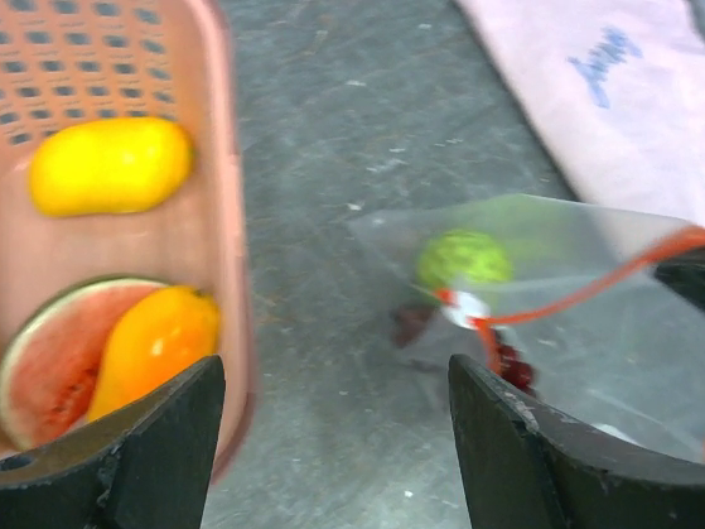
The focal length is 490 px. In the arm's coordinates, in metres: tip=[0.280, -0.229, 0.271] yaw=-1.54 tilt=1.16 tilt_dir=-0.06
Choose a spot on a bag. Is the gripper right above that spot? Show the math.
Bag: at (635, 381)
Going straight down, the gripper lands at: (274, 410)
Error right in the image ~ 0.337 m
Error up in the image ~ 0.026 m
Image right, in the arm's axes = (cos(yaw), sin(yaw)) = (cos(-1.54), sin(-1.54)) = (0.031, -1.000)
Image up, in the arm's axes = (-sin(yaw), cos(yaw)) = (1.000, 0.031)
Move = error right * image right + error up * image up = 0.337 * (0.031, -1.000) + 0.026 * (1.000, 0.031) = (0.036, -0.336) m
Target = tip + move = (0.280, -0.229) + (0.036, -0.336) = (0.316, -0.565) m
Distance to move = sqrt(0.036**2 + (-0.336)**2) = 0.338 m
Lined up (within 0.02 m)? 0.338 >= 0.02, so no
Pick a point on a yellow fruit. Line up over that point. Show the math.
Yellow fruit: at (114, 164)
Going straight down, the gripper lands at: (274, 410)
Error right in the image ~ -0.121 m
Error up in the image ~ 0.164 m
Image right, in the arm's axes = (cos(yaw), sin(yaw)) = (cos(-1.54), sin(-1.54)) = (0.031, -1.000)
Image up, in the arm's axes = (-sin(yaw), cos(yaw)) = (1.000, 0.031)
Move = error right * image right + error up * image up = -0.121 * (0.031, -1.000) + 0.164 * (1.000, 0.031) = (0.160, 0.126) m
Target = tip + move = (0.280, -0.229) + (0.160, 0.126) = (0.440, -0.103) m
Distance to move = sqrt(0.160**2 + 0.126**2) = 0.204 m
Lined up before moving (within 0.02 m)? 0.204 >= 0.02, so no
